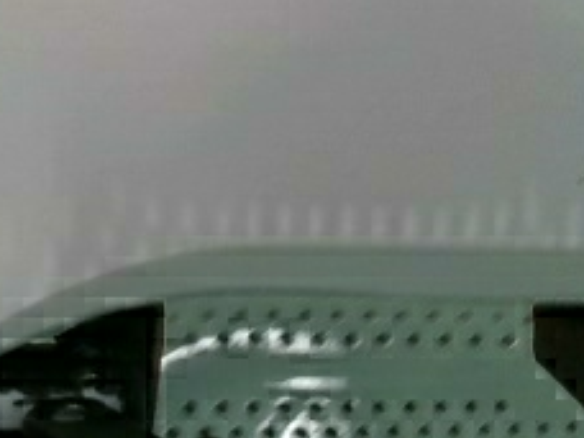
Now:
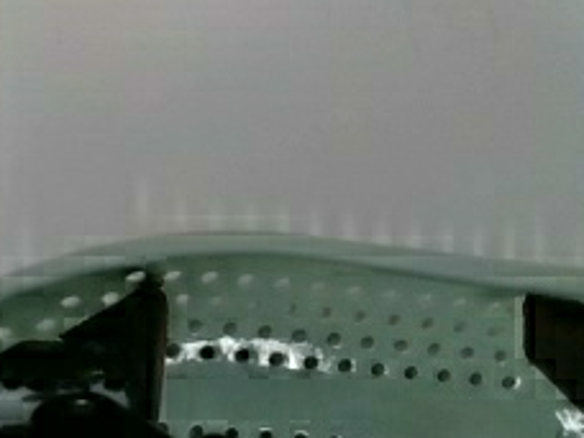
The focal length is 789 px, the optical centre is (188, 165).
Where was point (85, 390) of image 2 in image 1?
on the gripper
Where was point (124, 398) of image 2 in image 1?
on the gripper
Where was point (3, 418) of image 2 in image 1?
on the gripper
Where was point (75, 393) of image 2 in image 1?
on the gripper
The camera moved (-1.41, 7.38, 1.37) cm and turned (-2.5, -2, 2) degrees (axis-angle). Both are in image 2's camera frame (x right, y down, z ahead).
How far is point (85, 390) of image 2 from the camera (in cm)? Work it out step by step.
Same point in image 1: it moves with the camera, so can't triangulate
Depth ≈ 10.6 cm
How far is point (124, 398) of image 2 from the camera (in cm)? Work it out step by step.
Same point in image 1: it moves with the camera, so can't triangulate
Depth ≈ 11.1 cm
